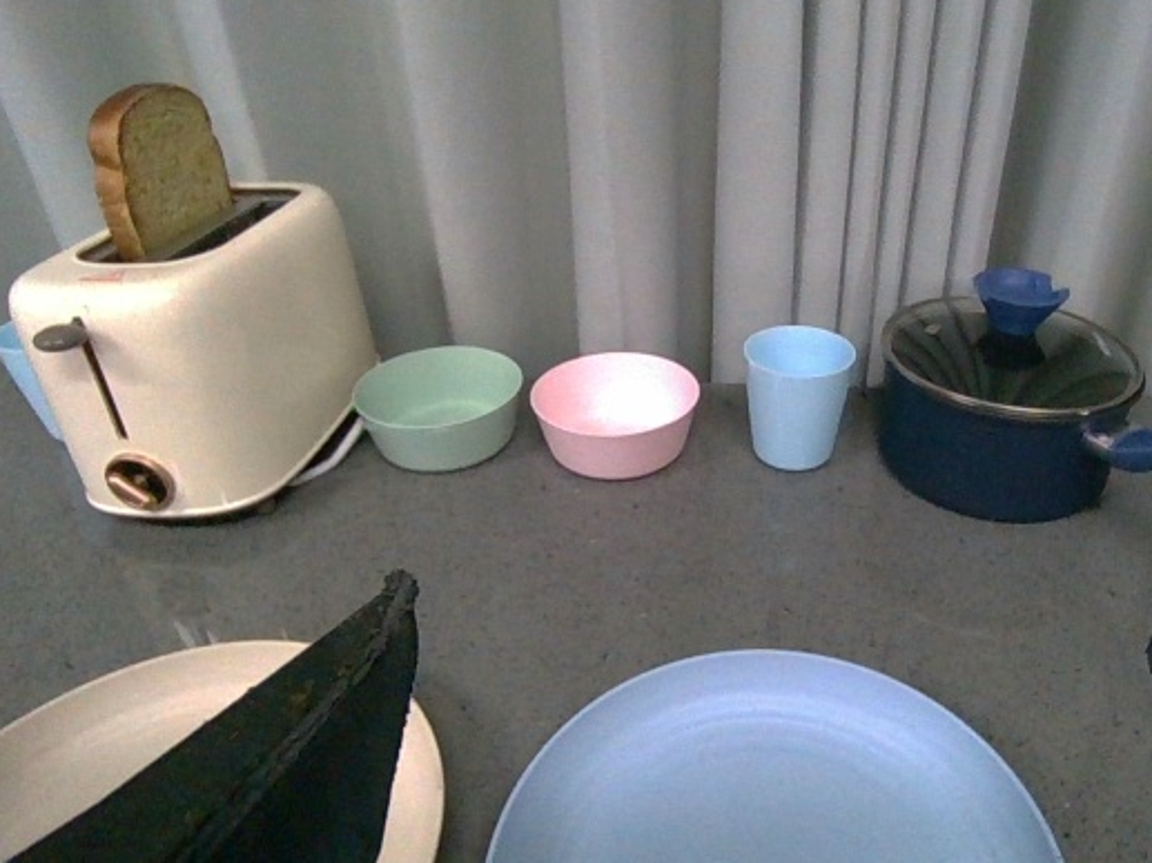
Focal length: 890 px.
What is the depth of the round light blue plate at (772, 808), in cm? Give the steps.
True size ≈ 21.1 cm
Edge pixels: (511, 794), (1030, 794)
Size in pixels = 1030 - 511 = 519 px
Depth = focal length × true size / size in pixels = 890 × 21.1 / 519 = 36.2 cm
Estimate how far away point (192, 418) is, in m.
0.506
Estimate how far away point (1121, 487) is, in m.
0.596
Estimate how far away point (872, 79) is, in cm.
57.9
